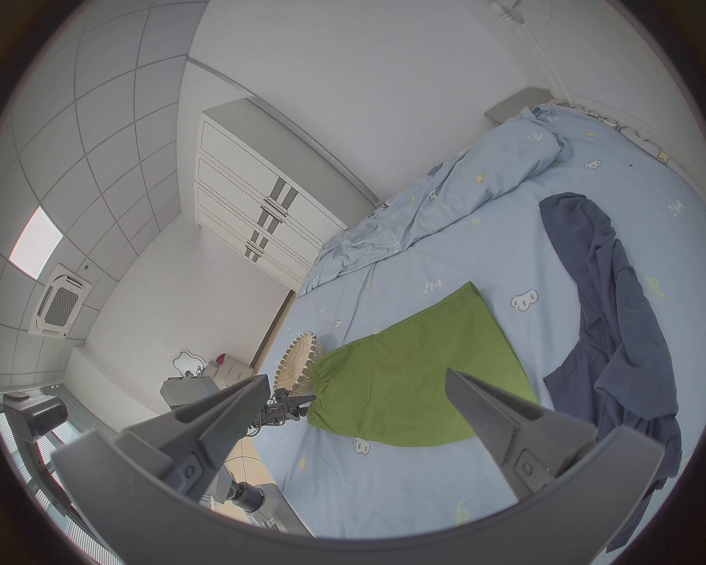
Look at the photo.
1. What's the distance from my viewpoint to the point at [327, 442]? Reply in plain English.
Approximately 400 mm.
2. From where the camera is, is the point at [187, 299] the more distant one compared to the point at [488, 200]? (yes/no)
yes
3. Let me know the depth of the point at [248, 313]. Reply in plain English.
It's roughly 3193 mm from the lens.
4. Assess if the point at [402, 169] is at a larger distance from the camera than the point at [502, 192]. (yes/no)
yes
5. Estimate depth: the point at [380, 117]. Reply in plain English.
Close to 1126 mm.
